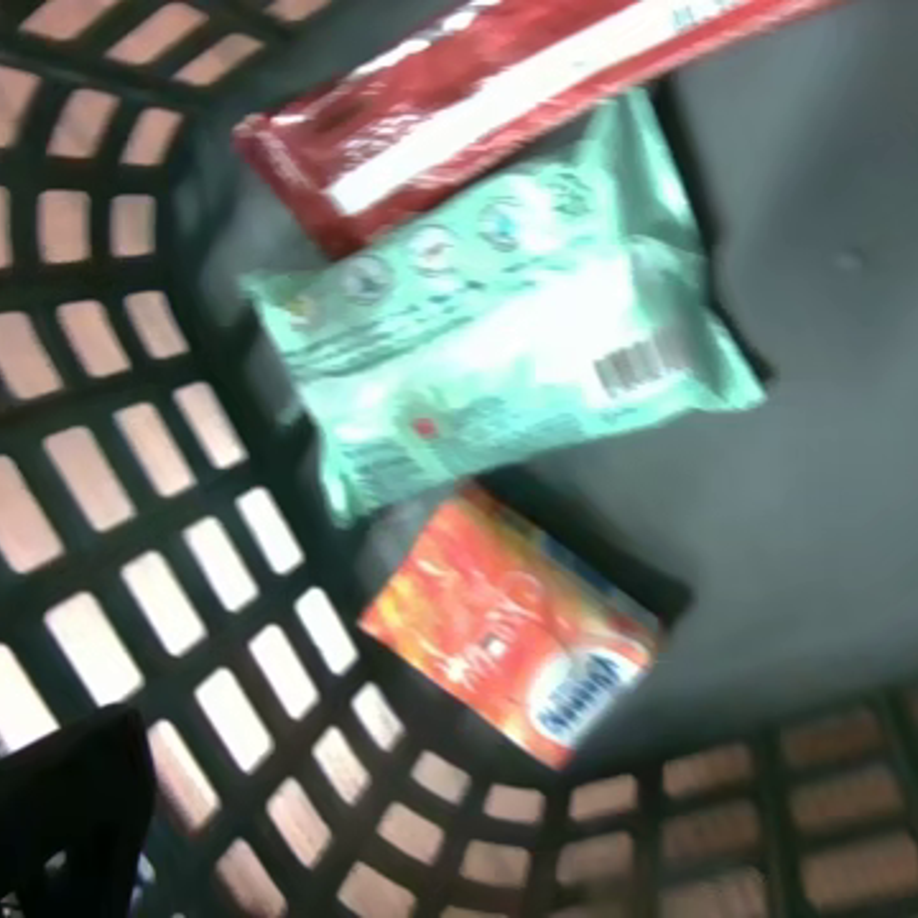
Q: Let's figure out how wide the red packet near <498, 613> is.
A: 0.071 meters
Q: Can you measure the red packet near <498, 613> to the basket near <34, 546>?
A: 0.114 meters
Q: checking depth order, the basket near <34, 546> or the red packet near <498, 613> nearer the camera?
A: the basket
